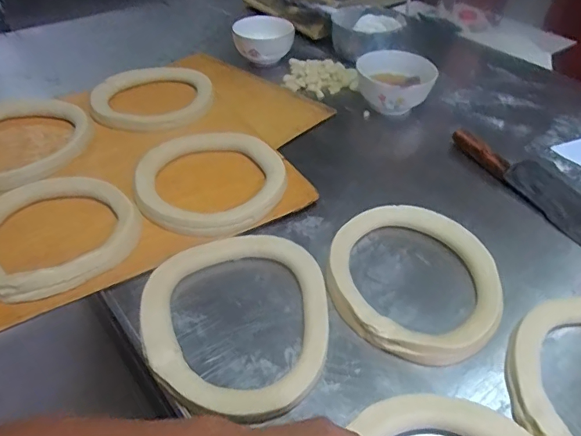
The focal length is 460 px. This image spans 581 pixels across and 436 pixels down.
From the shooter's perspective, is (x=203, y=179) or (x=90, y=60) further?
(x=90, y=60)

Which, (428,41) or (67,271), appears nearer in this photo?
(67,271)

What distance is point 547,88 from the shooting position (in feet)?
3.301

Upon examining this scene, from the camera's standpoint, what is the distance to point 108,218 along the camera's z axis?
645 mm

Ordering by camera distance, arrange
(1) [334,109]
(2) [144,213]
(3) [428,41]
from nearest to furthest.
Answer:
(2) [144,213], (1) [334,109], (3) [428,41]

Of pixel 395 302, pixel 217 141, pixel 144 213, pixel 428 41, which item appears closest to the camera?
pixel 395 302

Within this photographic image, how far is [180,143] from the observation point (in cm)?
76.1

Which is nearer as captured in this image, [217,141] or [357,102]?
[217,141]

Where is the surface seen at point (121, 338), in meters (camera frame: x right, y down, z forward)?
(-0.199, 0.141, 0.544)

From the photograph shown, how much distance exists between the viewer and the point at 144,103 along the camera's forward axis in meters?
0.940

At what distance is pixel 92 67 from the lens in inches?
53.17

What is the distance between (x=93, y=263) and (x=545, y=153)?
2.490 ft

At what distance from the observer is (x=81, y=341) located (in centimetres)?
55.2

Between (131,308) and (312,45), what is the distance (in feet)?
2.917

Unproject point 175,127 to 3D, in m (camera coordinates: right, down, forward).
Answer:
(-0.213, -0.168, 0.855)

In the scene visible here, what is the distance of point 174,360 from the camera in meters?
0.482

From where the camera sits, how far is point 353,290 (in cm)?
54.0

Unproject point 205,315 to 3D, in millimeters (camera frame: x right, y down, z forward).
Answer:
(-100, 115, 543)

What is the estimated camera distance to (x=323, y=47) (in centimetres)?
118.0

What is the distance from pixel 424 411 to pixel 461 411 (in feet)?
0.115

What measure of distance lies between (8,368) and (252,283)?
0.291 m

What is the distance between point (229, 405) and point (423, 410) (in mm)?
186

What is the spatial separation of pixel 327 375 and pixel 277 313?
9.5 centimetres
